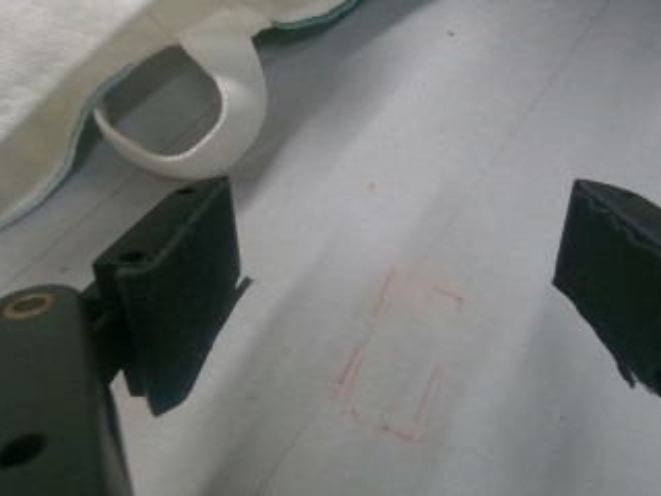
Locate a faint red rectangle with one point. If it isn't there, say 'can't see it'. -> [399, 358]
Based on this photo, what's the distance between the spot at pixel [335, 32] and the spot at pixel [585, 344]? -> Measured point to point, the spot at pixel [335, 32] and the spot at pixel [585, 344] are 0.149m apart.
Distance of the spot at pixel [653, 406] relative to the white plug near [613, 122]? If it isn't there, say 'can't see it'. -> can't see it
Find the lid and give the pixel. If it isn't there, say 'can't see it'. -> can't see it
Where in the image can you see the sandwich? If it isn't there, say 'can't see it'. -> can't see it
